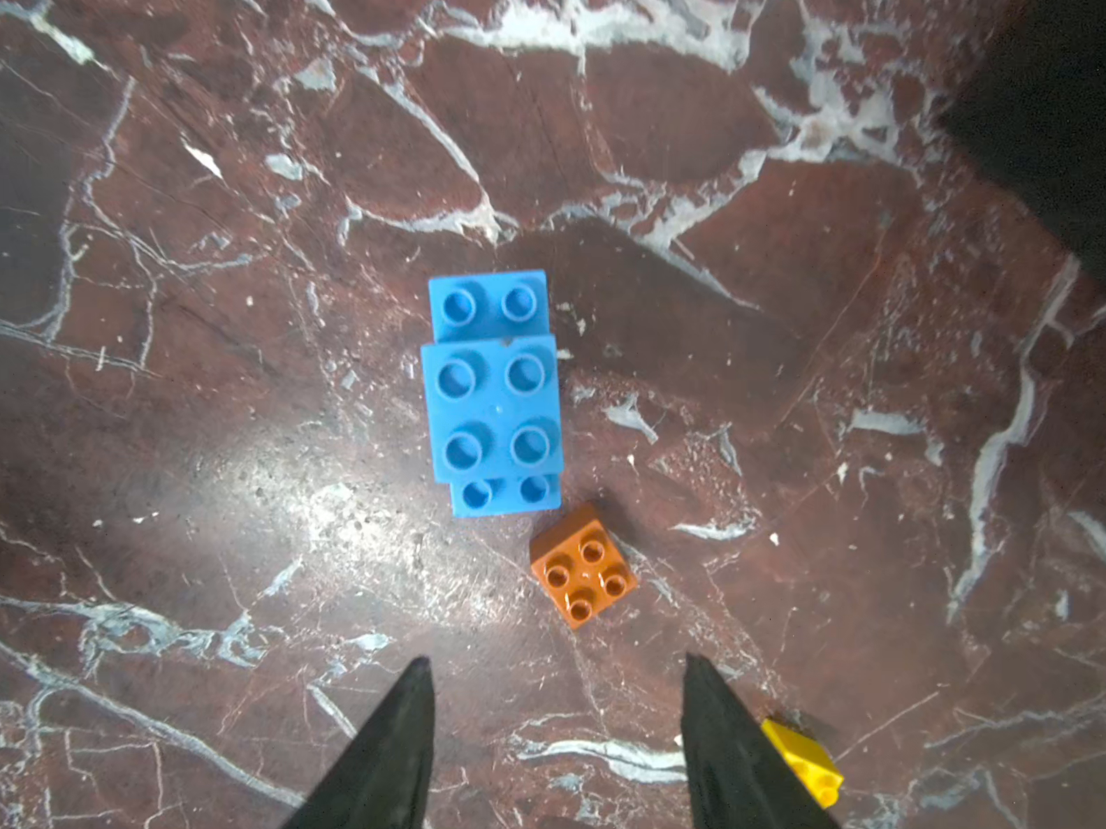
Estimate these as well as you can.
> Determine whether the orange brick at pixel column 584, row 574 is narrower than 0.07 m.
Yep.
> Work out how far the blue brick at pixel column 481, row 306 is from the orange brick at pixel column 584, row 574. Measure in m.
About 0.11 m.
